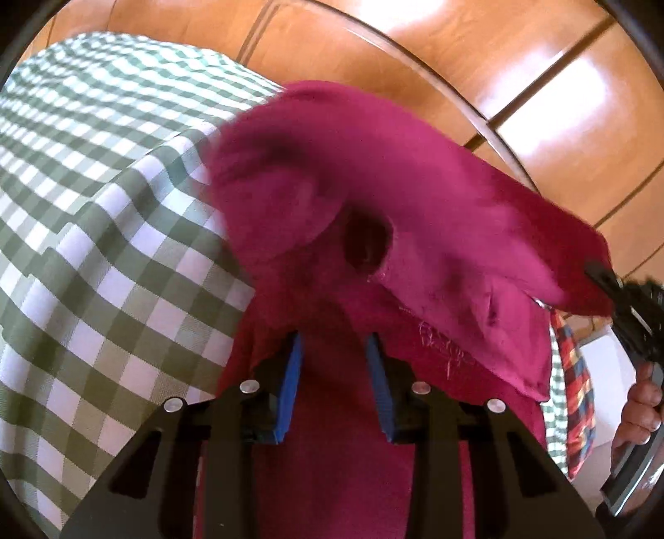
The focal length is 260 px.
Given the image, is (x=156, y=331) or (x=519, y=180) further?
(x=519, y=180)

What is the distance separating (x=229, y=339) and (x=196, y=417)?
0.147 ft

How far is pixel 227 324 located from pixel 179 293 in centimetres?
2.6

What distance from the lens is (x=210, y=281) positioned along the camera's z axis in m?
0.111

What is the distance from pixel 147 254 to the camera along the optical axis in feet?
0.316

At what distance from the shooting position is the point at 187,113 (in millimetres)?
157

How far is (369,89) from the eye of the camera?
30.4cm

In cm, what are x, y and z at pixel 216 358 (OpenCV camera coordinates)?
(-5.0, 3.6, 9.8)

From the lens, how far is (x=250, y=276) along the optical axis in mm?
125

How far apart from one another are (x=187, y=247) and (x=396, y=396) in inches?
4.43

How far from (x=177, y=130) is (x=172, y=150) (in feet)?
0.187

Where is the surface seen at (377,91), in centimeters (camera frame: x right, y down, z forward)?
(6.8, -27.9, 30.5)

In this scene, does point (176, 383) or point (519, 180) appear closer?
point (176, 383)

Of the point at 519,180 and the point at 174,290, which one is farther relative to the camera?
the point at 519,180

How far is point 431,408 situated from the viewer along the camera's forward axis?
0.067 m

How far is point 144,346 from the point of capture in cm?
8.0

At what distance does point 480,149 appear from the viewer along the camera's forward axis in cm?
33.9
